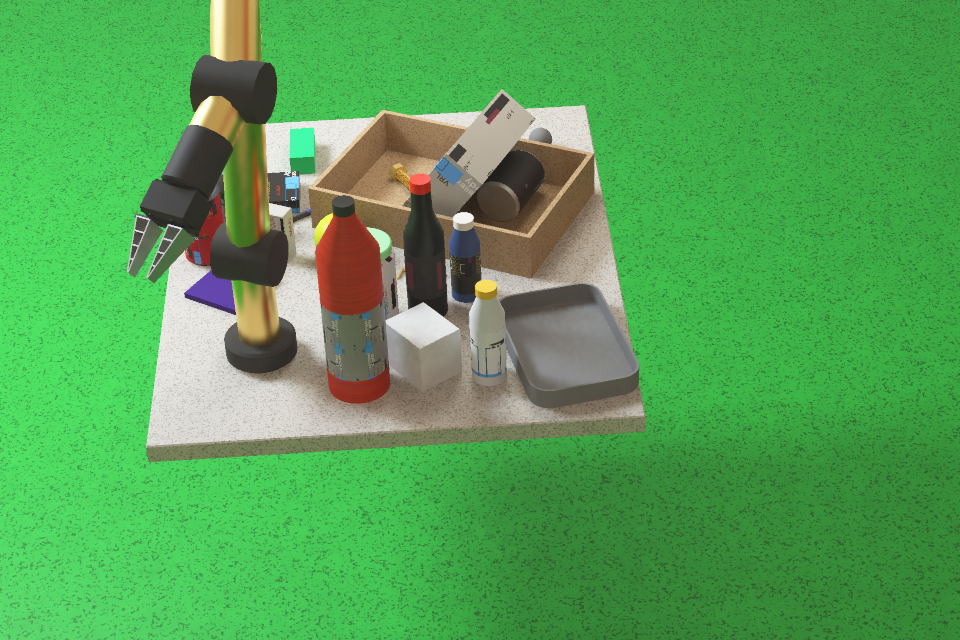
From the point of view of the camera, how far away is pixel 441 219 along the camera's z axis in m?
2.984

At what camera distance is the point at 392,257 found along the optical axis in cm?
281.7

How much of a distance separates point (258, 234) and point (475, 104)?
2180 mm

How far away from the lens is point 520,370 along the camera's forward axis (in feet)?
9.063

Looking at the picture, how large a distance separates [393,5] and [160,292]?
4.538 feet

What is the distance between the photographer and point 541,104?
4.809m

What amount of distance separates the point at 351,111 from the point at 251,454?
87.53 inches

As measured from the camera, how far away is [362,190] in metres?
3.187

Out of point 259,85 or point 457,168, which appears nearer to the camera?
point 259,85

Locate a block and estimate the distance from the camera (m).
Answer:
(303, 150), 3.236 m

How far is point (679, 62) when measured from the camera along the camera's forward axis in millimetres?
4954

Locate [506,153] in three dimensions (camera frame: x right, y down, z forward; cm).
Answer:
(4.1, -25.7, 301.3)

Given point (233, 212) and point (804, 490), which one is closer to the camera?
point (233, 212)

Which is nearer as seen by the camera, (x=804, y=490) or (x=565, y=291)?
(x=565, y=291)

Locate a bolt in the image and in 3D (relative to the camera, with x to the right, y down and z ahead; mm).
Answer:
(400,175), at (-130, -236, 3186)

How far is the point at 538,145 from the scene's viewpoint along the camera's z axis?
314.6 cm

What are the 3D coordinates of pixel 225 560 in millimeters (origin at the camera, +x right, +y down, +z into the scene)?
(-462, 437, 3537)

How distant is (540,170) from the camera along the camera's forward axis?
3.123 metres

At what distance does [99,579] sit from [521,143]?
1121 mm
